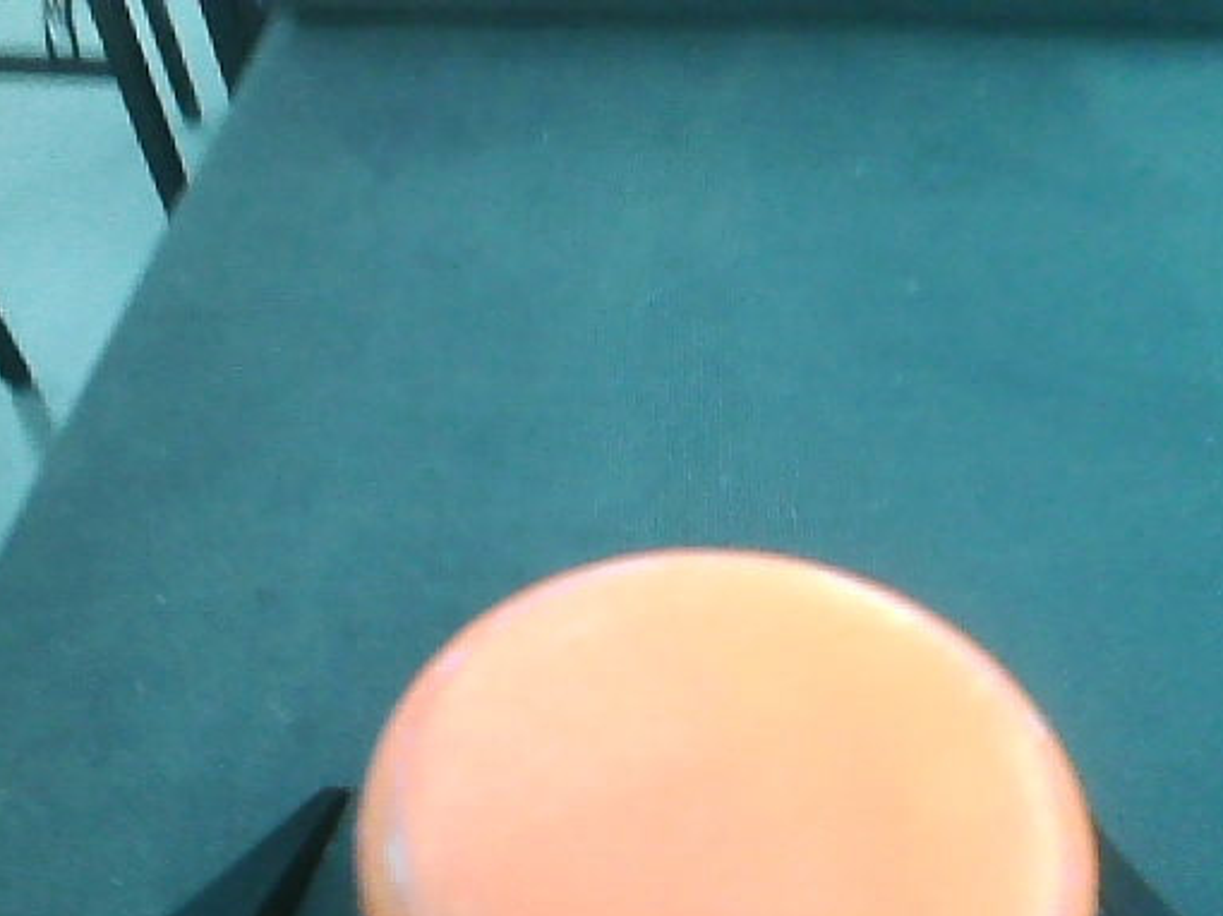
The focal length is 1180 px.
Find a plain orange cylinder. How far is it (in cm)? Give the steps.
Location: (725, 826)
Endpoints: (356, 850), (1097, 850)
Size in the image = 1097 − 356 = 741 px
Real size ≈ 5.2 cm
Depth = focal length × real size / size in the image = 1180 × 5.2 / 741 = 8.3 cm
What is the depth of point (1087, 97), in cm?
76.2
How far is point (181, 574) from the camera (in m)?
0.52
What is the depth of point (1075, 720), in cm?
46.2
